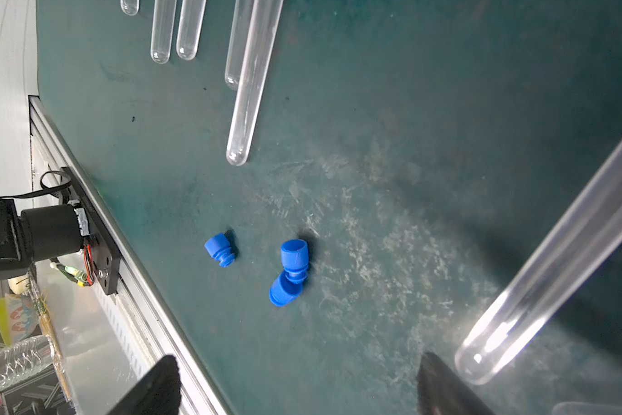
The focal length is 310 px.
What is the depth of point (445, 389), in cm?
8.1
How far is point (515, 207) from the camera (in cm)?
11.4
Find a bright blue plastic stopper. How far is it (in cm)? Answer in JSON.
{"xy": [293, 250], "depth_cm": 16.9}
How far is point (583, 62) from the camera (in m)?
0.098
